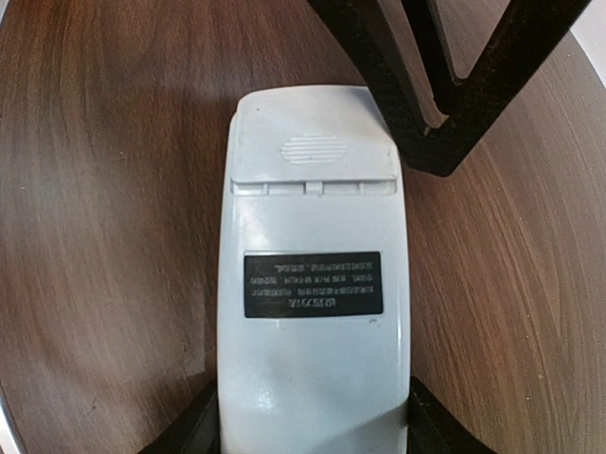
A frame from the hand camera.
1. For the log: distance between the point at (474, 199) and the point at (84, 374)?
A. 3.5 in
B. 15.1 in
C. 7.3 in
C
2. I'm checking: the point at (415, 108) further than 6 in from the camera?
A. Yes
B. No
B
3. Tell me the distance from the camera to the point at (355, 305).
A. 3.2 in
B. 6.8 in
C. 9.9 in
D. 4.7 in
A
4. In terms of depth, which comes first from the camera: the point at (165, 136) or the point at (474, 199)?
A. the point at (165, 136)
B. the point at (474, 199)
A
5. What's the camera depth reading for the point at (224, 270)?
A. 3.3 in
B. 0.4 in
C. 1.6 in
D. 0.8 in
A
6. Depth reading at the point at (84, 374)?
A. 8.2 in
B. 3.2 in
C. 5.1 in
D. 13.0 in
B
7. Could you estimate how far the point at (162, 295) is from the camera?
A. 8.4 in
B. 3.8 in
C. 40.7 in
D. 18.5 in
B
